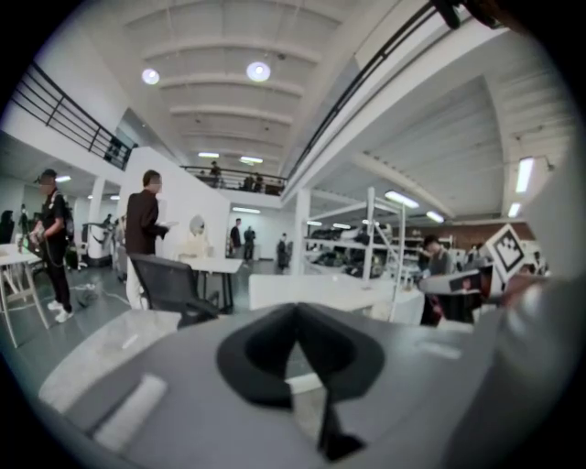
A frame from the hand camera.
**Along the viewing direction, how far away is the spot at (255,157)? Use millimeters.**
6831

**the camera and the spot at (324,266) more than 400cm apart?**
no

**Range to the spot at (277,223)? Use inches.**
230.9

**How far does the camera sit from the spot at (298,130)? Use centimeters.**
416.5

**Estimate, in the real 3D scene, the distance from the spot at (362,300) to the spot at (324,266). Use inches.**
75.2

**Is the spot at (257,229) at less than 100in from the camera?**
no

